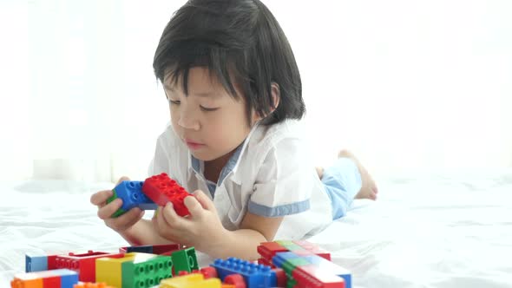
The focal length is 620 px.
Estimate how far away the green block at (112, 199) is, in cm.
99.1
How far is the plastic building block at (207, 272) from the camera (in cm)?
77.0
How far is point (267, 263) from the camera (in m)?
0.87
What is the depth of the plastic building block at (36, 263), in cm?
86.4
